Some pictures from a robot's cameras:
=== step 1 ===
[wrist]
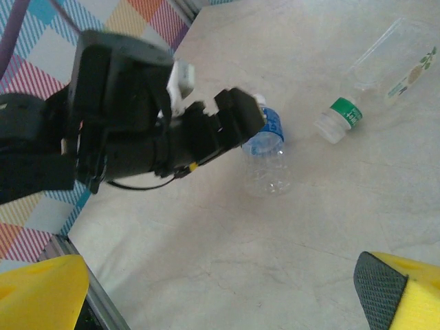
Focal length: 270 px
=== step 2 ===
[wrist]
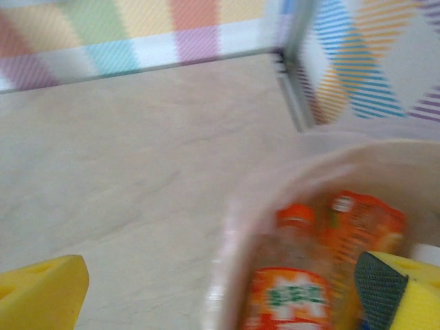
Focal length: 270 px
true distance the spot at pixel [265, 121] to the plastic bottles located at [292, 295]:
41.1 cm
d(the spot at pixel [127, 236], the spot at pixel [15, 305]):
40.9 cm
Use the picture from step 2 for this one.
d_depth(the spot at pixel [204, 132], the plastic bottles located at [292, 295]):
36.2 cm
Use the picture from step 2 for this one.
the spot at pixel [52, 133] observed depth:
52.4 cm
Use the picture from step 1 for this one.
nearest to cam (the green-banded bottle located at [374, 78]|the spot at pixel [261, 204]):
the green-banded bottle located at [374, 78]
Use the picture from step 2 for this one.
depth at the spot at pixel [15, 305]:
6.2 cm
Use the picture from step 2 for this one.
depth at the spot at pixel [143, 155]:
50.5 cm
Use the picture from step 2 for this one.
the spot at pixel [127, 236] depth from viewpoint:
44.8 cm
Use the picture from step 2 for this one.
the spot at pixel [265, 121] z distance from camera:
53.4 cm
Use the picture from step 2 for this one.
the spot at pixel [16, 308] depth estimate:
6.2 cm
